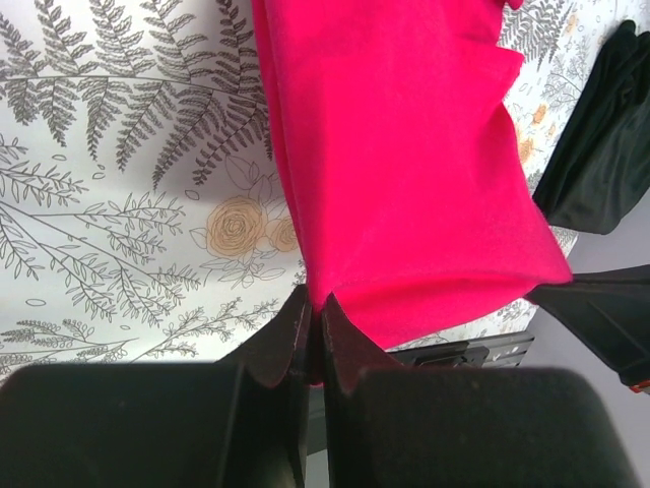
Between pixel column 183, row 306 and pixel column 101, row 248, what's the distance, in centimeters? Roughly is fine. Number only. 6
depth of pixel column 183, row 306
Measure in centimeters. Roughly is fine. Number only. 24
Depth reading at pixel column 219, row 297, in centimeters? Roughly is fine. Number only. 25
